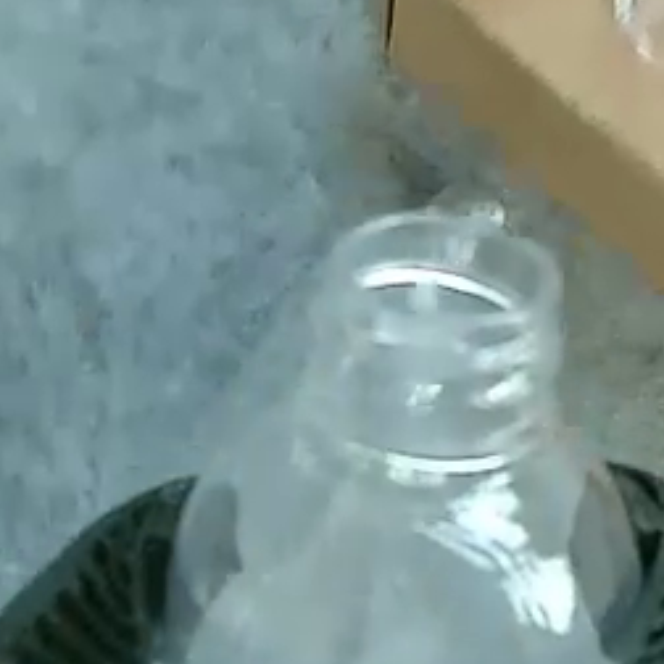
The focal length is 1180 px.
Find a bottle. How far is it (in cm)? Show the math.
Position in the image: (407, 562)
Endpoints: (172, 561), (638, 561)
Size in pixels = 638 - 172 = 466 px
Actual size ~ 4.5 cm
Depth = focal length * actual size / size in pixels = 1180 * 4.5 / 466 = 11.4 cm
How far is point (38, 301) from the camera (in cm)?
24.0
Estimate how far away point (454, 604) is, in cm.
11.9
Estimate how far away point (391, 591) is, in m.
0.119
